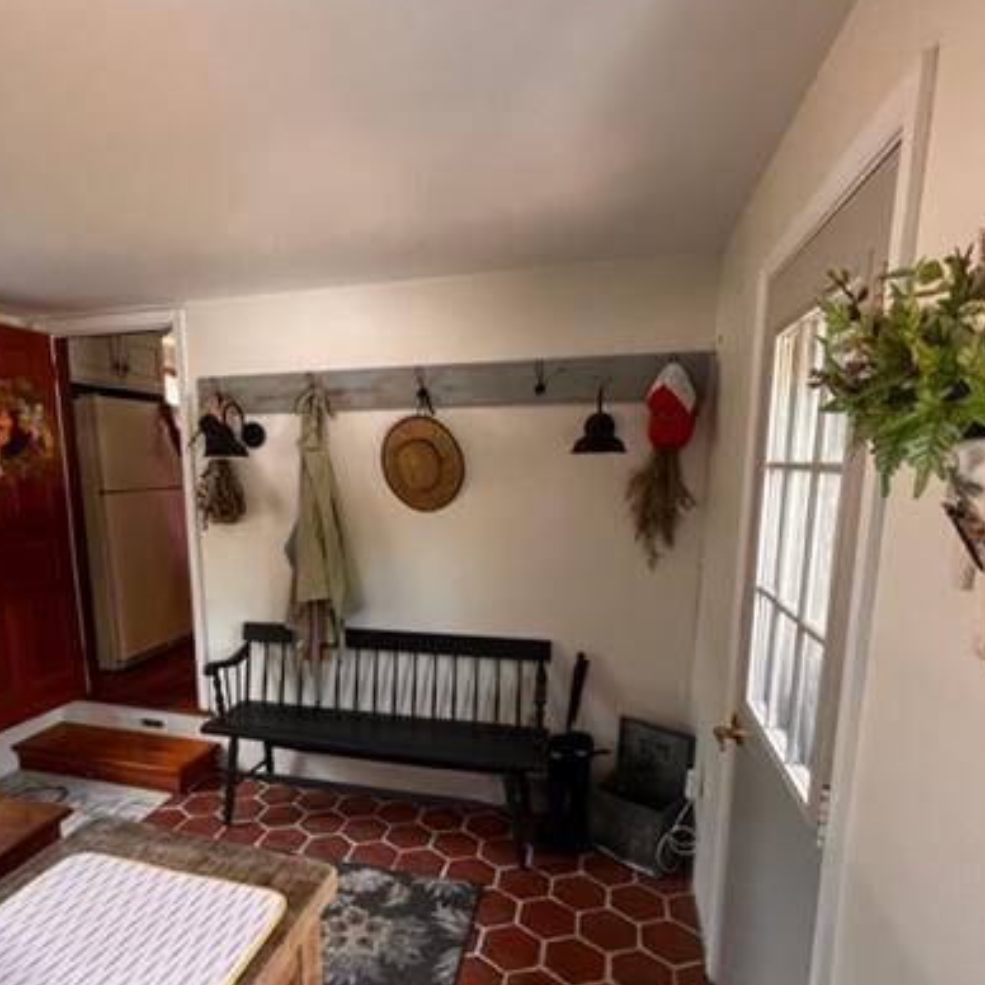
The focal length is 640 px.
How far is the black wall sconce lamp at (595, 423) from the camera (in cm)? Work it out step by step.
Edge pixels: (598, 388), (598, 455)
Actual size ~ 25.0 cm
Size in pixels = 455 - 388 = 67 px
Distance from the camera = focal length * actual size / size in pixels = 640 * 25.0 / 67 = 238.8 cm
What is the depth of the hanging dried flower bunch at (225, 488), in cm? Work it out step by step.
Edge pixels: (221, 458), (221, 525)
Actual size ~ 32.0 cm
Size in pixels = 525 - 458 = 67 px
Distance from the camera = focal length * actual size / size in pixels = 640 * 32.0 / 67 = 305.7 cm
